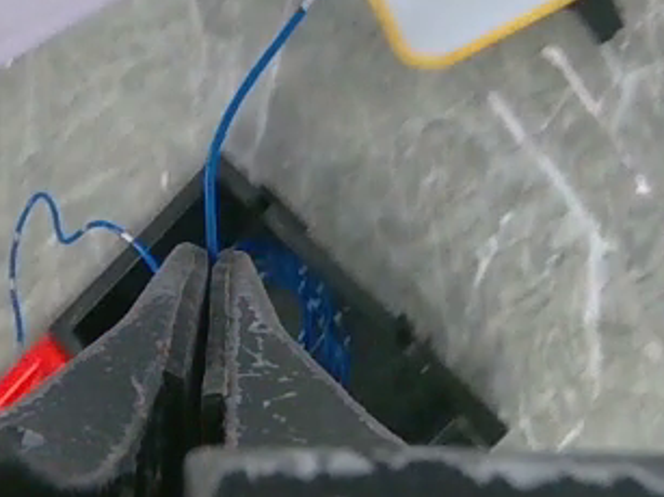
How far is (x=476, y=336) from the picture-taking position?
1.587 ft

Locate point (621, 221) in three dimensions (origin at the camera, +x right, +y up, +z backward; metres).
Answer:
(0.143, 0.015, -0.480)

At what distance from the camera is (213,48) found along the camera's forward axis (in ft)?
1.768

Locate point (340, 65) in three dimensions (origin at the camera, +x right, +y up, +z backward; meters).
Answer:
(0.004, 0.103, -0.522)

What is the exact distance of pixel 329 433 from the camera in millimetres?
81

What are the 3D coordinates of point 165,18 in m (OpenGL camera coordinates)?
(-0.101, 0.139, -0.549)

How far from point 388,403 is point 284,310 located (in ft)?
0.233

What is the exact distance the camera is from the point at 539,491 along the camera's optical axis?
0.115 ft

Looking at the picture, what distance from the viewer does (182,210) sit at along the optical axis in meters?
0.441

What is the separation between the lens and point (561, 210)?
1.596 feet

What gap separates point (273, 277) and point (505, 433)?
140 mm

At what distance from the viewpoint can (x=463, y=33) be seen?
0.477 meters

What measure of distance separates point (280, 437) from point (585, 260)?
42.1cm

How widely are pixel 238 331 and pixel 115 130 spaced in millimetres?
457

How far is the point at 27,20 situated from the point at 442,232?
0.280 m

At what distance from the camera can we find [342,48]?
524mm

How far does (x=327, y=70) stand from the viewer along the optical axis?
0.524 meters

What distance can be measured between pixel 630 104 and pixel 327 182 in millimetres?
162
